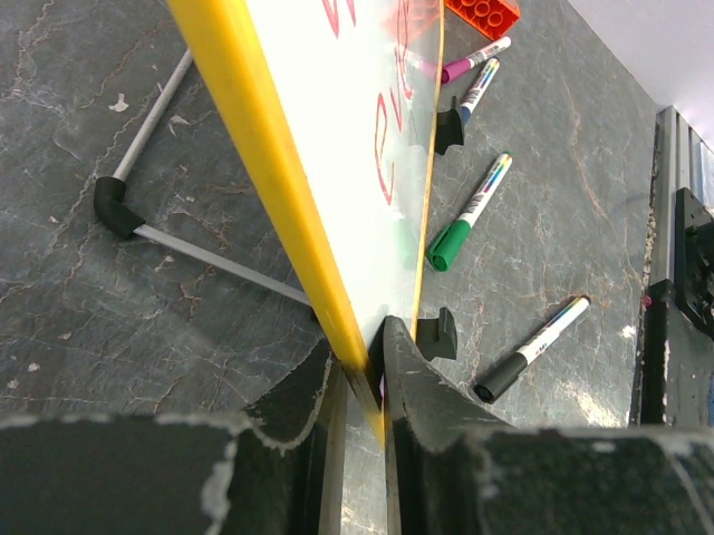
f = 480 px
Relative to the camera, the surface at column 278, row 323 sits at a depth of twenty-one centimetres.
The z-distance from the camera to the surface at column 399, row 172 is seventeen centimetres.
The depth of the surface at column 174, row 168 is twenty-two centimetres.
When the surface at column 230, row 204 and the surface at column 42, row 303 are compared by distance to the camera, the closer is the surface at column 42, row 303.
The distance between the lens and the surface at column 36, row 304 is seventeen centimetres.
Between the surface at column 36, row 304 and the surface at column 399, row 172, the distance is thirteen centimetres.
